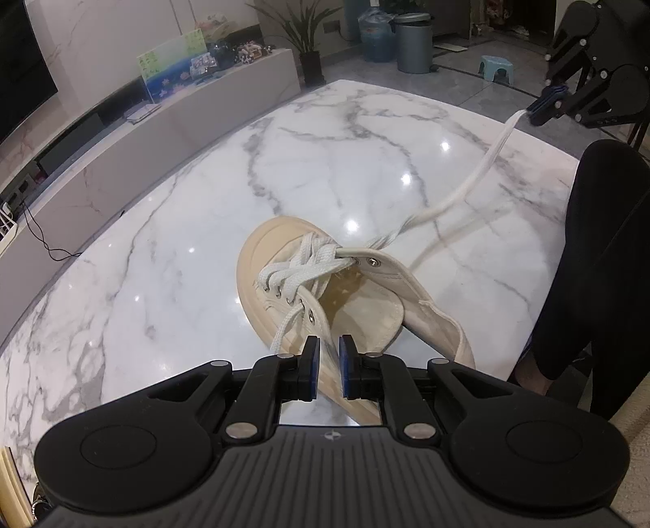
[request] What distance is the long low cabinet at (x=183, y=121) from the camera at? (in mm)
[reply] Around 1214 mm
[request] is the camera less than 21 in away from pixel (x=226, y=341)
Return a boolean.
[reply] True
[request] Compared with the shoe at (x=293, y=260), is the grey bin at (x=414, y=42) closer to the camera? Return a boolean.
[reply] False
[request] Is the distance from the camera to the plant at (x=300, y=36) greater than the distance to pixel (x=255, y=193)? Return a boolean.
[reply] True
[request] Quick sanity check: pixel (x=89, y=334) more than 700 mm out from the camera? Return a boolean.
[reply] False
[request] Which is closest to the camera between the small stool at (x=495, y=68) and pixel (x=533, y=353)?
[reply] Pixel (x=533, y=353)
